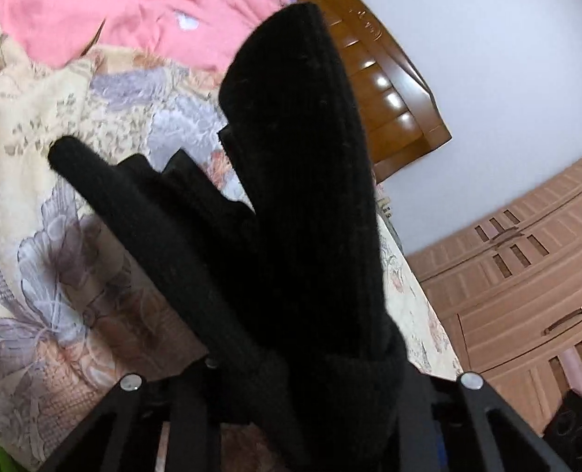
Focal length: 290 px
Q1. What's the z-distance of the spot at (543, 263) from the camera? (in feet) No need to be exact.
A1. I'd estimate 3 feet.

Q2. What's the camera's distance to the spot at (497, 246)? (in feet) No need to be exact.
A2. Depth: 4 feet.

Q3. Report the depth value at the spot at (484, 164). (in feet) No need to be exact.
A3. About 5 feet from the camera.

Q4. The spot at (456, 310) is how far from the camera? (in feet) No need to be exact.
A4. Depth: 4 feet.

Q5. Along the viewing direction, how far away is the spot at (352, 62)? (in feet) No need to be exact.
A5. It's 5 feet away.

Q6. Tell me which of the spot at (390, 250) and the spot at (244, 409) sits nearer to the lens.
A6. The spot at (244, 409) is closer to the camera.

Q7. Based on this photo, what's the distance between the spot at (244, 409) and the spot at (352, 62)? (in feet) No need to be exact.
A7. It's about 6 feet.

